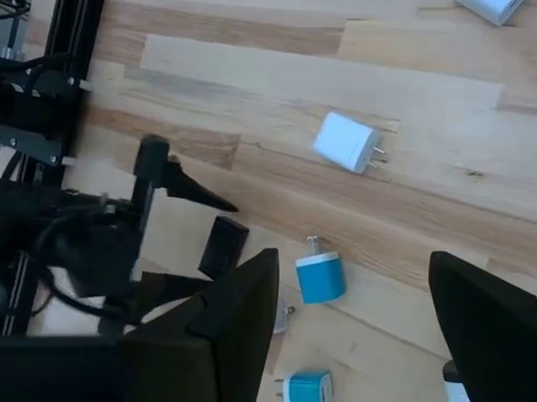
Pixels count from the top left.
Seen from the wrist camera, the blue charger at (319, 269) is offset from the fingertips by 13 mm left.
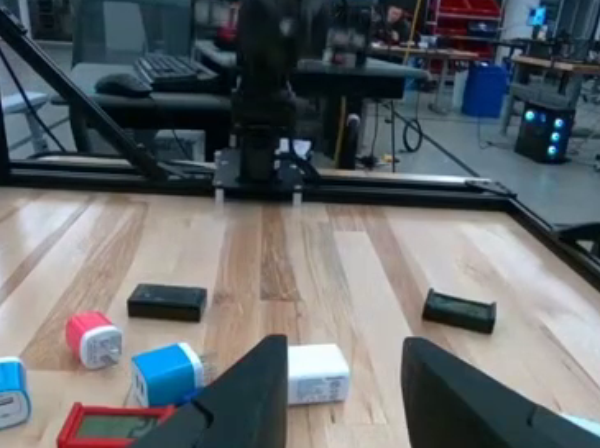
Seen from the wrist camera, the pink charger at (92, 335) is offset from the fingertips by 155 mm left.
